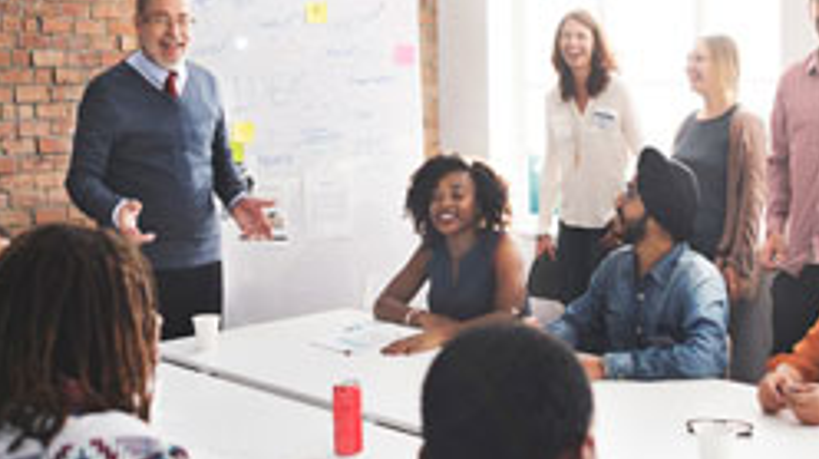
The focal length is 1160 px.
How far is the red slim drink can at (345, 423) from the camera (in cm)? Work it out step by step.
Opposite edges: (345, 379), (348, 457)
Physical size ≈ 16.0 cm
Size in the image = √((348 - 345)² + (457 - 379)²) = 78 px
Distance = focal length × physical size / size in the image = 1160 × 16.0 / 78 = 237.9 cm
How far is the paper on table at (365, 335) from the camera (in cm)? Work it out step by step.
Opposite edges: (316, 342), (414, 332)
Physical size ≈ 30.0 cm
Size in the image = √((414 - 316)² + (342 - 332)²) = 99 px
Distance = focal length × physical size / size in the image = 1160 × 30.0 / 99 = 351.5 cm
